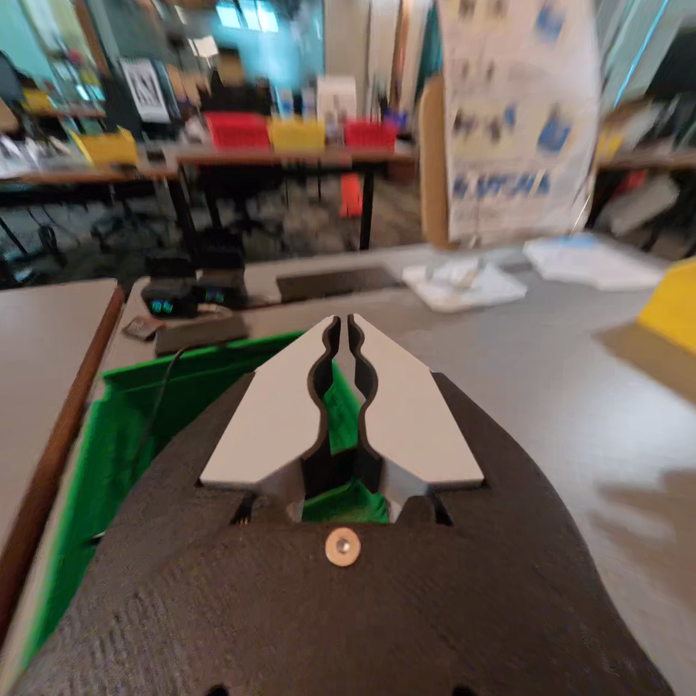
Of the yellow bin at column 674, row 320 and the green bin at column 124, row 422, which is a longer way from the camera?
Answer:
I think the yellow bin.
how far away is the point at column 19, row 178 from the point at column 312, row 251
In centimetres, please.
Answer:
Looks like 159.9 cm.
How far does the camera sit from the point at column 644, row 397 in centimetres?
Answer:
It's about 40.9 cm away.
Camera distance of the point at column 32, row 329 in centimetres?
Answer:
It's 45.8 cm away.
